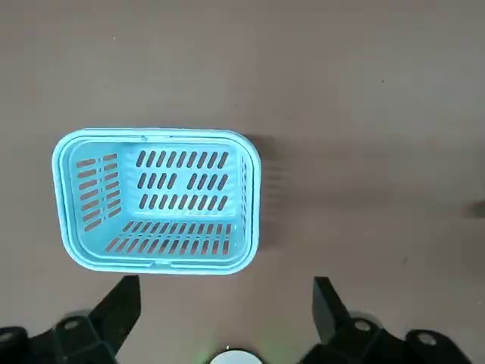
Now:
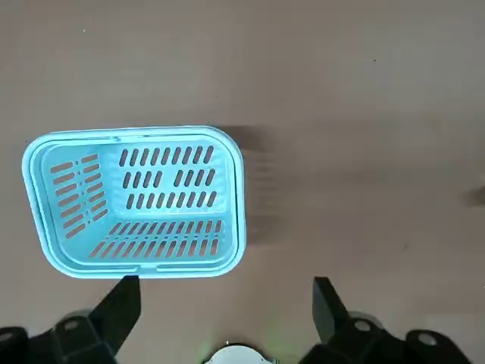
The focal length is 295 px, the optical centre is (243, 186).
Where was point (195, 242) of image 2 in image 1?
[206, 242]
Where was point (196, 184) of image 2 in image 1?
[209, 188]
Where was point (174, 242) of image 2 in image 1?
[187, 241]
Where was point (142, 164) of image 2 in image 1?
[157, 166]
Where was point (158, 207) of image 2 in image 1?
[170, 208]
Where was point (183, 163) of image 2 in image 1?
[198, 167]
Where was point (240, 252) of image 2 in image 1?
[253, 251]
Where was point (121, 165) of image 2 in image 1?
[138, 166]
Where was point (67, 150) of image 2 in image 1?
[93, 147]
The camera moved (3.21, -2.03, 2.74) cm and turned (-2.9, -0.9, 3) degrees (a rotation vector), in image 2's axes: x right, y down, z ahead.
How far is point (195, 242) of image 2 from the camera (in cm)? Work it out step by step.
Match in image 1: (206, 242)
Lens distortion: small
With the camera's turn undone = (206, 242) rotated by (2.9, 0.9, -3) degrees = (214, 228)
Parallax in x = 214 − 195 = 19 px
Pixels from centre = 214 − 243 = -29 px
Depth = (focal length × move right − pixels from centre × move ahead) / parallax = (295 × 3.21 − (-29) × 2.74) / 19 = (946.95 − (-79.46)) / 19 = 1026.41 / 19 = 54.0 cm
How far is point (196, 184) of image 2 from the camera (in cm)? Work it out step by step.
Match in image 1: (209, 188)
Lens distortion: small
With the camera's turn undone = (209, 188) rotated by (2.9, 0.9, -3) degrees = (213, 175)
Parallax in x = 213 − 196 = 17 px
Pixels from centre = 213 − 243 = -30 px
Depth = (focal length × move right − pixels from centre × move ahead) / parallax = (295 × 3.21 − (-30) × 2.74) / 17 = (946.95 − (-82.2)) / 17 = 1029.15 / 17 = 60.5 cm
